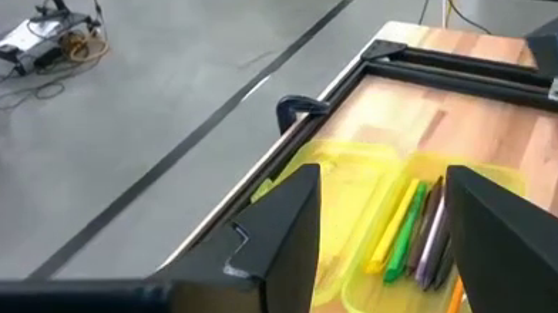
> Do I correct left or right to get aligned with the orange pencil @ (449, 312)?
right
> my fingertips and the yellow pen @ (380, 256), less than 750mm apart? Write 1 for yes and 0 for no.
1
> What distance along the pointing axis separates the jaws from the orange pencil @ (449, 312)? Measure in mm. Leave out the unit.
236
